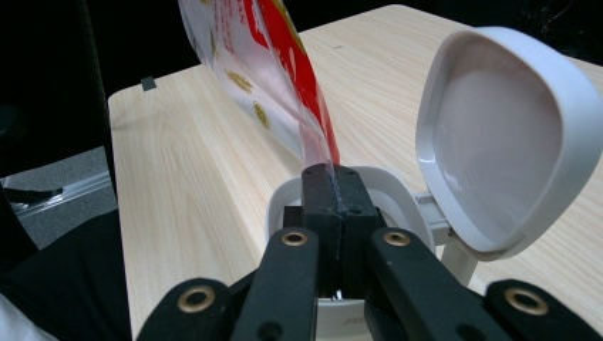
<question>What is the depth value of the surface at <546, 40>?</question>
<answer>152.9cm.</answer>
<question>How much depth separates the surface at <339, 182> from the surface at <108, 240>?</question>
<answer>28.2cm.</answer>
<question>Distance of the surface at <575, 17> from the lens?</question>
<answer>147.8cm.</answer>
